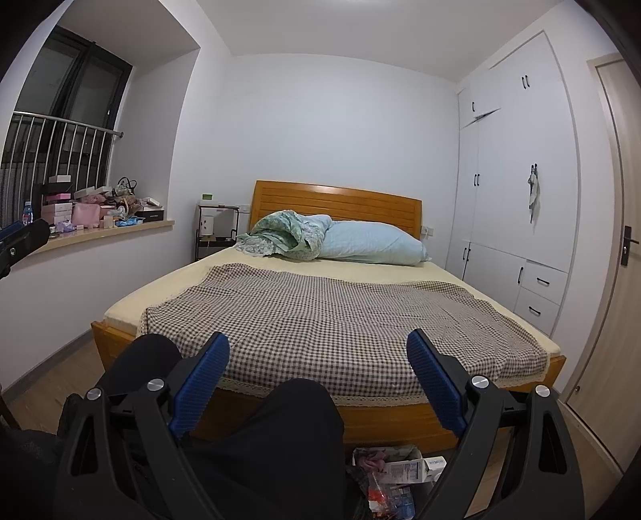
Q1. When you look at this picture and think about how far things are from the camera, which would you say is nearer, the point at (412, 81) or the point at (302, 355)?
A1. Looking at the point at (412, 81) and the point at (302, 355), the camera sits closer to the point at (302, 355).

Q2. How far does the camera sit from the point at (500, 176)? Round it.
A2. From the viewpoint of this photo, the point at (500, 176) is 155 cm away.

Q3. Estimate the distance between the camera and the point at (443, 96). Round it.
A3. The point at (443, 96) is at a depth of 216 cm.

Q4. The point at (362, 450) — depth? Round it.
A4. From the lens, the point at (362, 450) is about 53 cm away.

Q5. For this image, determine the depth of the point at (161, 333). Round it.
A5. Along the camera's viewing axis, the point at (161, 333) is 53 cm out.

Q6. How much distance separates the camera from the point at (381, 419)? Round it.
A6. In camera coordinates, the point at (381, 419) has a depth of 53 cm.

